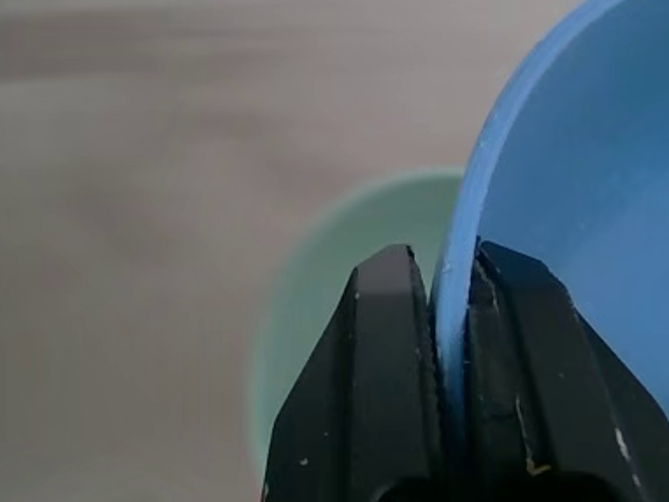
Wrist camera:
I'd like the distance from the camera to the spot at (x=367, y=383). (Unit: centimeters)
6.6 centimeters
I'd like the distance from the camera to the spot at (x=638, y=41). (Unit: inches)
3.7 inches
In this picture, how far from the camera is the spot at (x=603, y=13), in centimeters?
8.3 centimeters
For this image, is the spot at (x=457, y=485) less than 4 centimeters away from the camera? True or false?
false
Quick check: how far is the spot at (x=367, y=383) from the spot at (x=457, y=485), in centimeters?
1.3 centimeters
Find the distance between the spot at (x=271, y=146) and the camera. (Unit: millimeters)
333 millimeters
